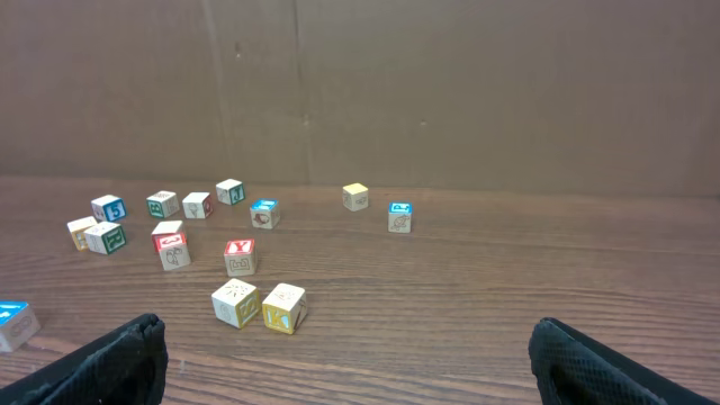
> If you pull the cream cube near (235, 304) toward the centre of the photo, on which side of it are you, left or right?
right
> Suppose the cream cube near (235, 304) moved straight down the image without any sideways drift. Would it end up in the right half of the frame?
no
